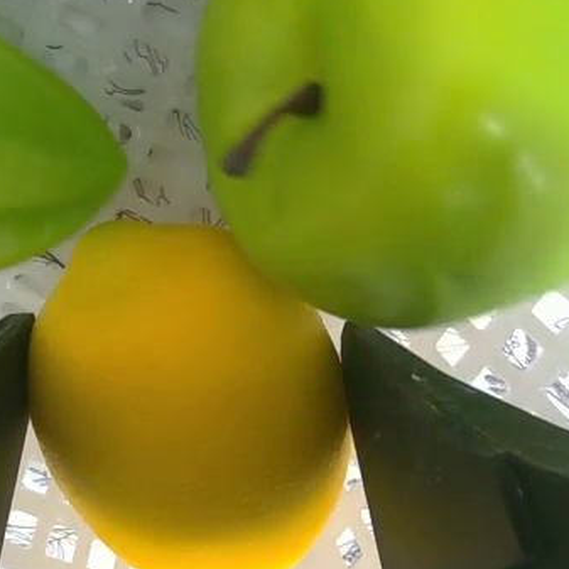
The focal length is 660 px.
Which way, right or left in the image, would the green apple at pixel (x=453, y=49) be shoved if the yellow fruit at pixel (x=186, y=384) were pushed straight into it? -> right
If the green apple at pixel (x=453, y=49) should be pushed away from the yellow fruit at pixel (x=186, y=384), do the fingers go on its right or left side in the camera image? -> left
